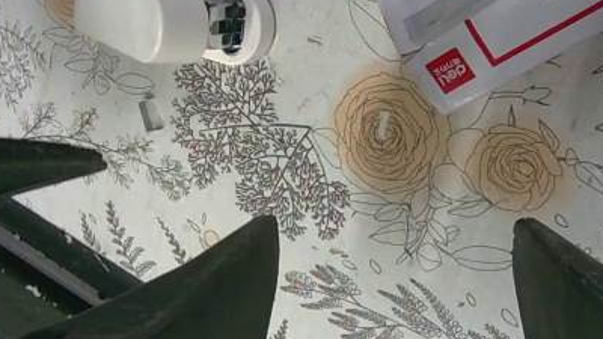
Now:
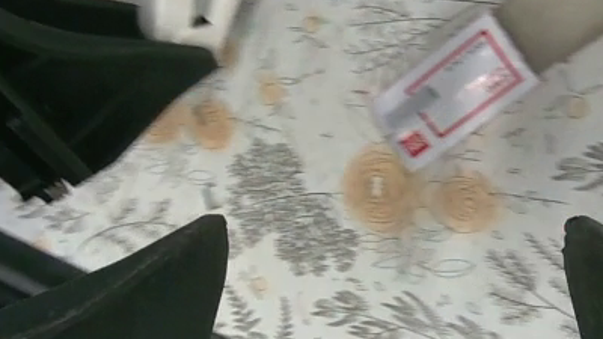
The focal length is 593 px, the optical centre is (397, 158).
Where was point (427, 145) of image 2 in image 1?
[471, 74]
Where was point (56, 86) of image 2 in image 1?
out of view
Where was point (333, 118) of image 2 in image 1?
[326, 15]
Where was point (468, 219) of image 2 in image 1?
[518, 191]
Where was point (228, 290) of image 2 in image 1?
[171, 239]
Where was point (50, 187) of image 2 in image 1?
moved
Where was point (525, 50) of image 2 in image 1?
out of view
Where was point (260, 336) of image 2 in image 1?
hidden
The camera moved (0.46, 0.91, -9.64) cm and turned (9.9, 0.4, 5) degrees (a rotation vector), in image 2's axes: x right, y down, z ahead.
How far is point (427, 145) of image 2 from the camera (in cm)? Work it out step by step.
Match in image 1: (471, 74)
Lens distortion: small
With the camera's turn undone = (471, 74) rotated by (-9.9, -0.4, -5) degrees = (463, 171)
Parallax in x = 463 - 427 = 36 px
Pixels from centre = 463 - 397 = 66 px
Depth = (focal length × move right - pixels from centre × move ahead) / parallax = (593 × 0.46 - 66 × (-9.64)) / 36 = (272.78 - (-636.24)) / 36 = 909.02 / 36 = 25.3 cm
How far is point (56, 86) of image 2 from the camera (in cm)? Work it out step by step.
Match in image 1: out of view, so can't triangulate
Depth by eye ≈ 23.6 cm
